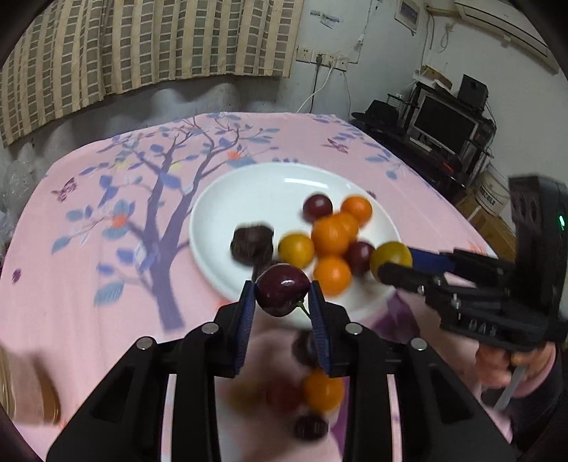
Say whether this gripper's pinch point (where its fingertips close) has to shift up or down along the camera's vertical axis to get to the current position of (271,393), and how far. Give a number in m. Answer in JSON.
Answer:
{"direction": "down", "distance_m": 0.096}

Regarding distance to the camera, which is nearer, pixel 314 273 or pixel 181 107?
pixel 314 273

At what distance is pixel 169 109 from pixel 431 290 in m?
1.05

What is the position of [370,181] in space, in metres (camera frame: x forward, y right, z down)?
(0.395, 0.175, -0.102)

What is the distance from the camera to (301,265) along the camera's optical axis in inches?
8.46

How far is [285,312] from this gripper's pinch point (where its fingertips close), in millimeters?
17

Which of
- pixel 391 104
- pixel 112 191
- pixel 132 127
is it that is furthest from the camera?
pixel 391 104

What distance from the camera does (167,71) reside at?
611 mm

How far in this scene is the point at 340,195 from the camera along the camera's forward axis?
32.8 cm

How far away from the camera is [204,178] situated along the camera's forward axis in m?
0.33

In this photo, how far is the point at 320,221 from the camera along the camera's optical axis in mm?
223

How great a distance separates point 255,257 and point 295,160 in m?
0.26

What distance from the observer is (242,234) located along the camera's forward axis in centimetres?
19.2

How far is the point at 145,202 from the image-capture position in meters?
0.27

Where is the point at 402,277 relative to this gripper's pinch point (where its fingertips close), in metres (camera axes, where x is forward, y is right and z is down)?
(0.008, 0.088, -0.003)

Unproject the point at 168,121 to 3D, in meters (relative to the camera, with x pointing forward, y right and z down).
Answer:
(0.795, -0.509, -0.507)

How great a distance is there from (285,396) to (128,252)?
225mm

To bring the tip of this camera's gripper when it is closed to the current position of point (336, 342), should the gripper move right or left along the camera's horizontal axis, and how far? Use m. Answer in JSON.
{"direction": "right", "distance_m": 0.020}

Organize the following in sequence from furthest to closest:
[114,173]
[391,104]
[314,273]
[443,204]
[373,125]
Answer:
[391,104]
[373,125]
[443,204]
[114,173]
[314,273]

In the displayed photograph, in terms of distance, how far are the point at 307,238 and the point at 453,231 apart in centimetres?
32.8

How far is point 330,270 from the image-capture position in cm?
19.6

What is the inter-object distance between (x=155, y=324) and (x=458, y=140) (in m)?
1.58

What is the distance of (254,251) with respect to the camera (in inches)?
8.05

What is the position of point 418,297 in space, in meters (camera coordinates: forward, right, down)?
(0.230, 0.174, 0.081)

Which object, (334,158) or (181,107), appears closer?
(334,158)

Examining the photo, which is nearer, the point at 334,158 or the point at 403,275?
the point at 403,275

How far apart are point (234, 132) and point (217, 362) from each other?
47.8cm
